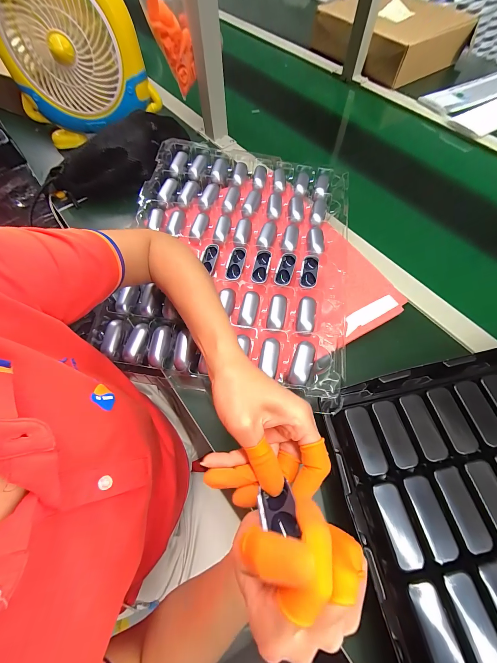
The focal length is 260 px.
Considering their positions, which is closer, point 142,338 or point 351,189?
point 142,338

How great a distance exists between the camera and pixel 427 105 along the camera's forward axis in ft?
2.004

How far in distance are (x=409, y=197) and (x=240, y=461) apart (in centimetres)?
66.2

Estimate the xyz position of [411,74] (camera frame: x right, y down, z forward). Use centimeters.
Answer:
(41.4, -65.4, 66.4)

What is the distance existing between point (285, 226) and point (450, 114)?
564mm

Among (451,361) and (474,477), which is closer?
(474,477)

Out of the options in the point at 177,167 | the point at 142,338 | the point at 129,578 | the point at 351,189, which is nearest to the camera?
the point at 129,578

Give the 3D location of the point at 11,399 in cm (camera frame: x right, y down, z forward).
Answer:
(-15.9, 4.5, 17.5)

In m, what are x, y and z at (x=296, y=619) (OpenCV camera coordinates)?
(0.022, 0.135, 0.122)

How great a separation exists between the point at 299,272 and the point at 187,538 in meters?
0.457

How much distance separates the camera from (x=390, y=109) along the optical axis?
64.2cm

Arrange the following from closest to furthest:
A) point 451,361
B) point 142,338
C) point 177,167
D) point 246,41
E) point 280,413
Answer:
point 280,413
point 451,361
point 142,338
point 177,167
point 246,41

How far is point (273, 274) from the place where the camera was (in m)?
0.374

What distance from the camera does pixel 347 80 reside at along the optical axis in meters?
0.707

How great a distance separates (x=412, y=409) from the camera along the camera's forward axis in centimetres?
27.4

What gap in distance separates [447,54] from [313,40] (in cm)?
35.3

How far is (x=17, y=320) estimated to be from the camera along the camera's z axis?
19.9 cm

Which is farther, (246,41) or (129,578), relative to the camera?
(246,41)

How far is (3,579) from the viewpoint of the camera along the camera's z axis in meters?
0.145

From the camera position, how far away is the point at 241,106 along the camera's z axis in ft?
2.130

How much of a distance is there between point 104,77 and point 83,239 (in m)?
0.460

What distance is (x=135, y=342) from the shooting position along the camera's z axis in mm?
361

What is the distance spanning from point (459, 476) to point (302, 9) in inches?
63.02
